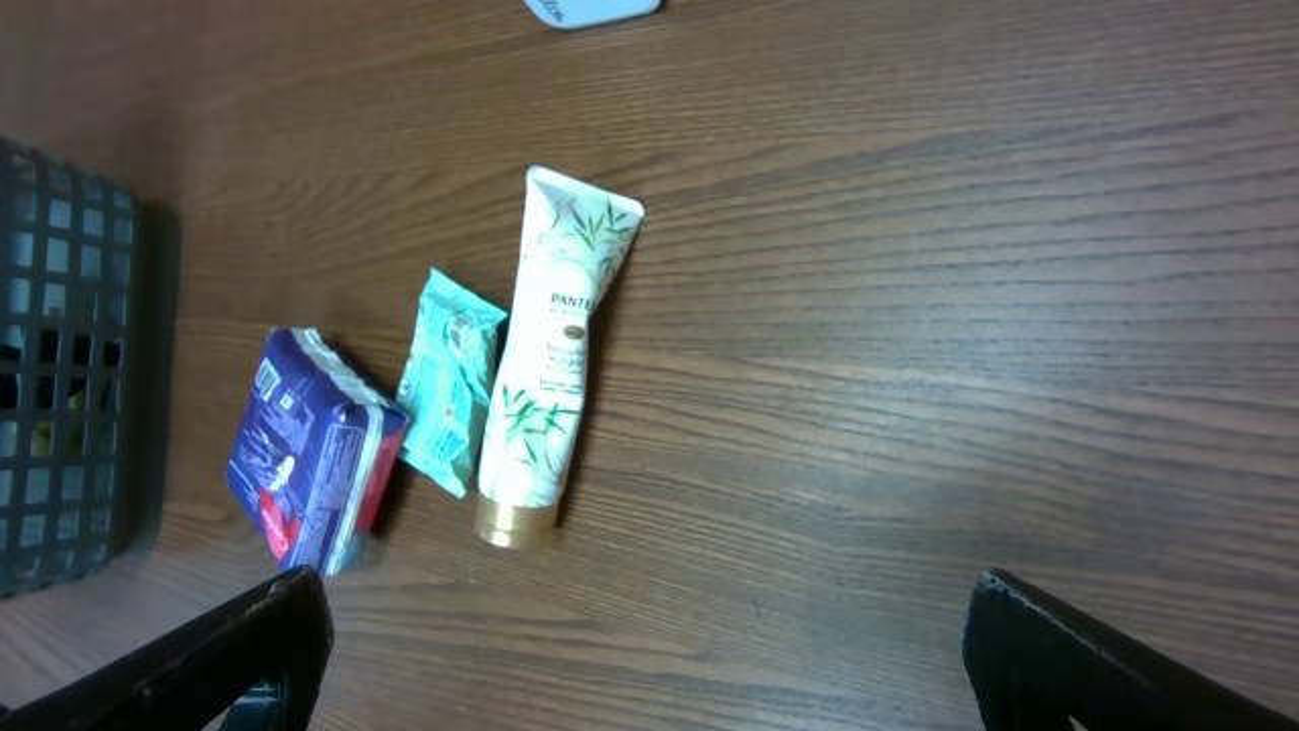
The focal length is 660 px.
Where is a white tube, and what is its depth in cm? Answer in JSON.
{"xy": [579, 220], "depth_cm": 36.6}
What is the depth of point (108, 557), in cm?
56.4
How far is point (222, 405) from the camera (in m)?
0.572
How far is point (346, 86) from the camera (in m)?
0.535
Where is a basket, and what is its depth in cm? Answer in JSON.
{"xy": [88, 267], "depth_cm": 54.4}
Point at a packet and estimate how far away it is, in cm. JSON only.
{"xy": [443, 392], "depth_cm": 42.5}
